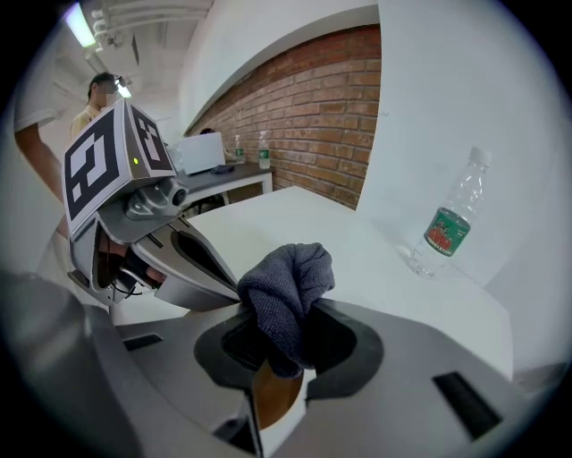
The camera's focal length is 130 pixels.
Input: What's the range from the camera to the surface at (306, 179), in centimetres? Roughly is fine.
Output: 68 cm
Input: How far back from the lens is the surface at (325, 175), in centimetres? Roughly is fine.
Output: 59 cm
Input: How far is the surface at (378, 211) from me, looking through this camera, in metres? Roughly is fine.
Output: 0.31 m
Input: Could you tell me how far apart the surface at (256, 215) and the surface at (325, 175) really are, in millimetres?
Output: 415 mm
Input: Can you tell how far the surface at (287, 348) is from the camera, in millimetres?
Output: 75 mm
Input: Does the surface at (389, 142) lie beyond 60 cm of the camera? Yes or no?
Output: no
